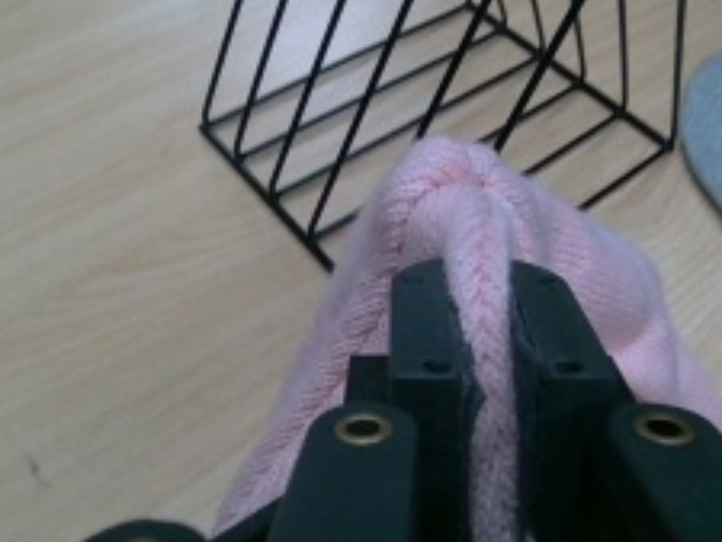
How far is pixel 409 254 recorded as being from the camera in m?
0.12

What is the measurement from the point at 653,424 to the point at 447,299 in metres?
0.03

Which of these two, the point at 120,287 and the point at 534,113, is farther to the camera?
the point at 534,113

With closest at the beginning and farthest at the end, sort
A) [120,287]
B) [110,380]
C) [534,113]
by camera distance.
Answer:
[110,380], [120,287], [534,113]

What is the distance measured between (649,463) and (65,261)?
297mm

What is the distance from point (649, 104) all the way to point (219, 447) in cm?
29.4

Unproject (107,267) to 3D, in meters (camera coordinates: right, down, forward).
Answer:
(-0.111, -0.001, 0.313)

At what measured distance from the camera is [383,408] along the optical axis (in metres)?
0.07

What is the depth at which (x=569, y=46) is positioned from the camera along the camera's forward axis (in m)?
0.41

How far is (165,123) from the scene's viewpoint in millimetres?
368

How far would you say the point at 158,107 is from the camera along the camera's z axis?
0.37 metres

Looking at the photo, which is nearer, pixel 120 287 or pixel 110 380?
pixel 110 380

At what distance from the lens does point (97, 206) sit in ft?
1.09

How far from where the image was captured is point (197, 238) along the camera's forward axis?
0.32 metres

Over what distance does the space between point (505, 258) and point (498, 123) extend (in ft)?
0.94

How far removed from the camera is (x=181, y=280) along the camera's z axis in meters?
0.31

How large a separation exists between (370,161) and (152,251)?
11.4 centimetres

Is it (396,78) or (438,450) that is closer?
(438,450)

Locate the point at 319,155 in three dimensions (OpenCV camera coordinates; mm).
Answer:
(-21, -58, 355)

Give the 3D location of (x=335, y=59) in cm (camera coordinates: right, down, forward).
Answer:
(-1.4, -12.1, 40.1)

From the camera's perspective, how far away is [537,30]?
0.41m

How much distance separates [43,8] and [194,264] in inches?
8.71

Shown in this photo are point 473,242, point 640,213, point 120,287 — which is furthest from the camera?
point 640,213
